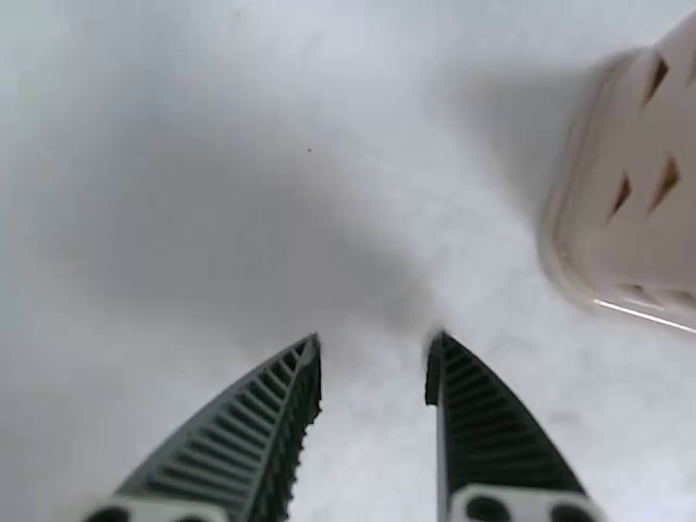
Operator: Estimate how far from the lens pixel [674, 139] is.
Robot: 8.9 cm
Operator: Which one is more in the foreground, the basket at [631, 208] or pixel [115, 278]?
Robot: the basket at [631, 208]
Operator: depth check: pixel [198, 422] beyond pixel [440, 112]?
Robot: nope
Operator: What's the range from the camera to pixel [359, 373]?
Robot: 14.9 cm
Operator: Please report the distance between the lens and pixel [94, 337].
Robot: 14.9 cm
